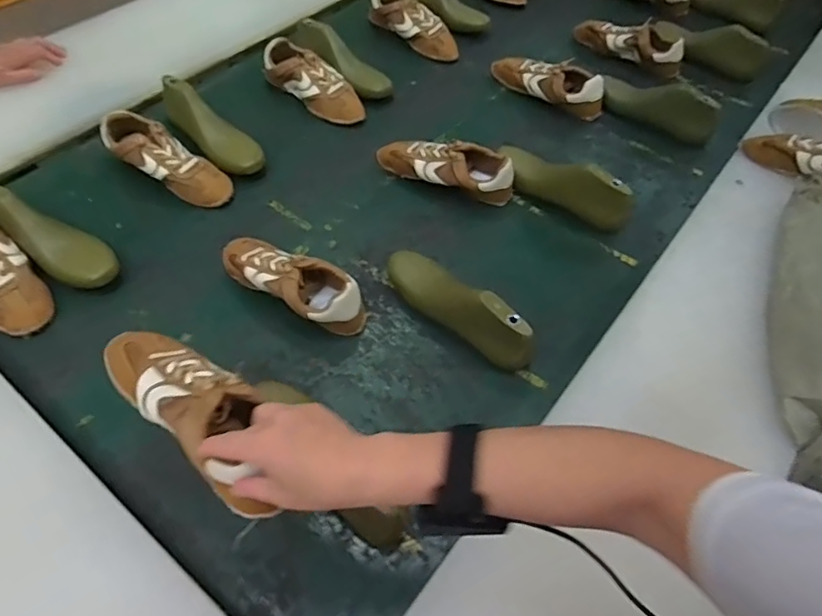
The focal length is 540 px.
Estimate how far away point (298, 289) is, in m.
0.701
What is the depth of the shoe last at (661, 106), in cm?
102.7
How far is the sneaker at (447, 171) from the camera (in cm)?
89.6
